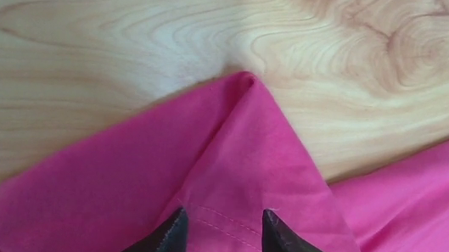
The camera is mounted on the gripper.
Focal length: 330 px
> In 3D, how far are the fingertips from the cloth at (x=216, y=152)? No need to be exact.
approx. 0.03 m
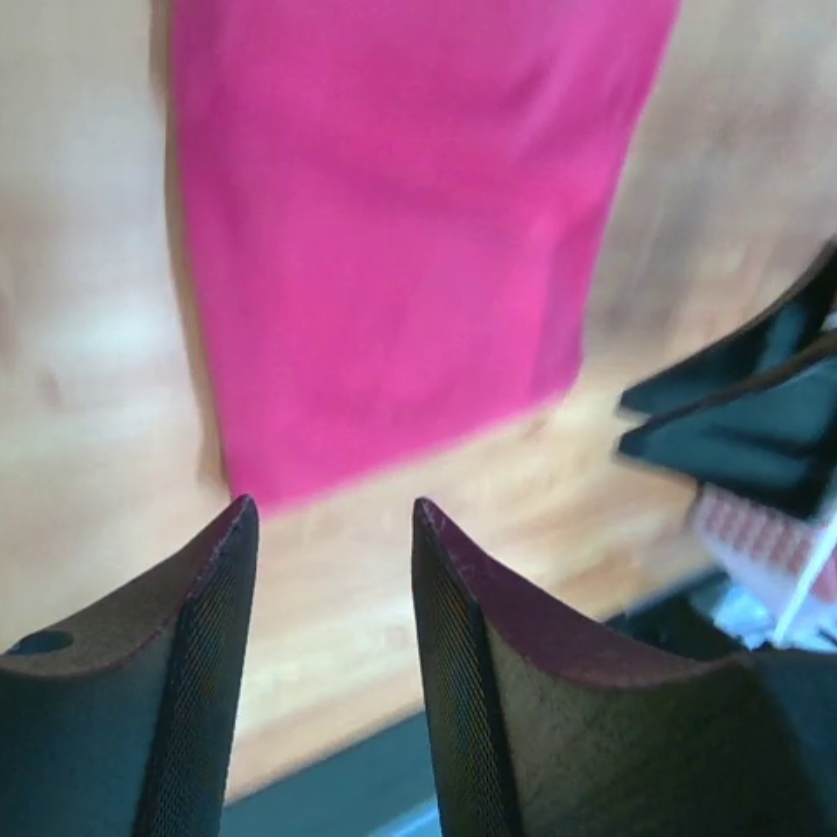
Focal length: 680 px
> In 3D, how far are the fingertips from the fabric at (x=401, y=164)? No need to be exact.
approx. 0.15 m
